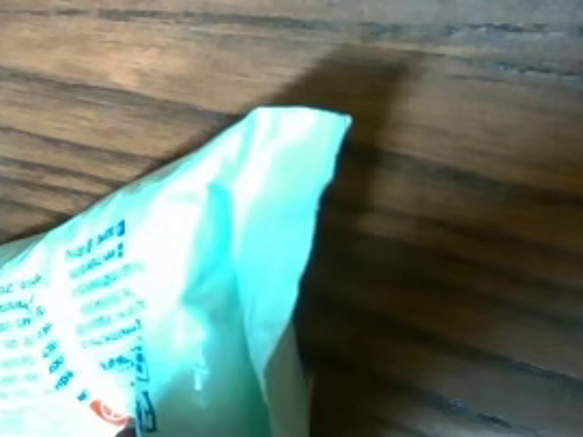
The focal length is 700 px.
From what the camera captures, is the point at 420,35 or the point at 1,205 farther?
the point at 1,205

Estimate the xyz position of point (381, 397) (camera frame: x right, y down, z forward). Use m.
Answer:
(0.012, 0.024, 0.097)

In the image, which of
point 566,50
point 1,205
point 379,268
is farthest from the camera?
point 1,205

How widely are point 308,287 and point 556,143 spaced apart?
3.6 cm

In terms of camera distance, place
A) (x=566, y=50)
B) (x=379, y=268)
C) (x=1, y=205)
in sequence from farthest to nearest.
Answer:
(x=1, y=205), (x=379, y=268), (x=566, y=50)

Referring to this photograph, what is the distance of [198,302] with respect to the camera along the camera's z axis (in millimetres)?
77

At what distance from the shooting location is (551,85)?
68 mm

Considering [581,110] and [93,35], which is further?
[93,35]

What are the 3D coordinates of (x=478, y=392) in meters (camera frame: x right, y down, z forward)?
(0.023, 0.022, 0.089)

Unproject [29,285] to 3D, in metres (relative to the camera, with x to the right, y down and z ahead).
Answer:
(-0.040, 0.010, 0.103)

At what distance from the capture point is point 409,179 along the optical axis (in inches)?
3.11

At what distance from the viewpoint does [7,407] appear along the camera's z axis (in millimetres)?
117

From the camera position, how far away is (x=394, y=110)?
0.08 m

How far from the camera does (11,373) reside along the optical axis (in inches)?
4.38

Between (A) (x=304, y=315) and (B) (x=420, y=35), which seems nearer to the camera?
(B) (x=420, y=35)

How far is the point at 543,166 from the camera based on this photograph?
72 mm

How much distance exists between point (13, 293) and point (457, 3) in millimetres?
77

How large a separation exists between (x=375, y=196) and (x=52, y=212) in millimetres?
55

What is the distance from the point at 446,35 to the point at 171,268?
38 mm

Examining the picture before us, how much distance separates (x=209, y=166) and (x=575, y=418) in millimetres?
52

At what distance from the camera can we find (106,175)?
0.326ft

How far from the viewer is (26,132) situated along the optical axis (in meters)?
0.10

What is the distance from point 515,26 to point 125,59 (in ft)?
0.15
